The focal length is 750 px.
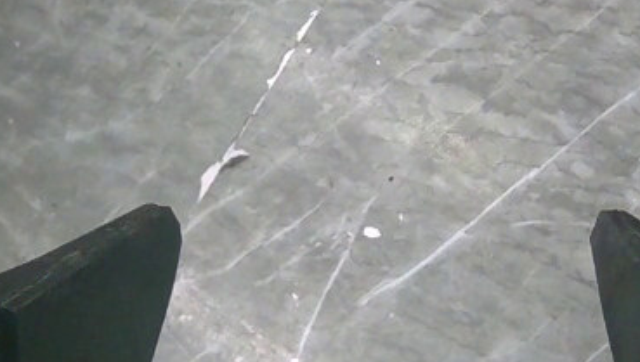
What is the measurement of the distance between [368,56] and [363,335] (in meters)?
0.131

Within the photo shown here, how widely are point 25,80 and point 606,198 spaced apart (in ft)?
1.025

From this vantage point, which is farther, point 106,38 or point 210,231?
point 106,38

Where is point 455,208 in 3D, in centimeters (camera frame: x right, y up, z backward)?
(6.1, -1.2, -33.6)

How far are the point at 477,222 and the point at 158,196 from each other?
16.0 cm

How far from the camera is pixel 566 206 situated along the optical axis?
1.047 ft

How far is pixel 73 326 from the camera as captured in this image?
0.365ft

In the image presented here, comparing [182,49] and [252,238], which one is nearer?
[252,238]

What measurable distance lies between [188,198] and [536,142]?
6.76 inches

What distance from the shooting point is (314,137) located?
0.365 m

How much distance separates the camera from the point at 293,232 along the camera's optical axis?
360mm

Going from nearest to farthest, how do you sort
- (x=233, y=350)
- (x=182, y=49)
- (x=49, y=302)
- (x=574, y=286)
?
(x=49, y=302) → (x=574, y=286) → (x=233, y=350) → (x=182, y=49)

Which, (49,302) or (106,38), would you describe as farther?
(106,38)

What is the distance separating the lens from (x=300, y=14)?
0.380 meters

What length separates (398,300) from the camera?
33.8 centimetres

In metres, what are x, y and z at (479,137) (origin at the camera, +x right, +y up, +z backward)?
(0.073, 0.020, -0.338)

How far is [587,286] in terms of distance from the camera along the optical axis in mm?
311

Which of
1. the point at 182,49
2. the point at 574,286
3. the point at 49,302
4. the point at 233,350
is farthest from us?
the point at 182,49

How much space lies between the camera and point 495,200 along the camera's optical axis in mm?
330

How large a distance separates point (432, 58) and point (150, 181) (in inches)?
6.10

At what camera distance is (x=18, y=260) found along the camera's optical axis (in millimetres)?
409

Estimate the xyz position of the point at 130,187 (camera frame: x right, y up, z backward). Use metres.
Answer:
(-0.094, -0.003, -0.395)

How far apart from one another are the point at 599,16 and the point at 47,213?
0.293m
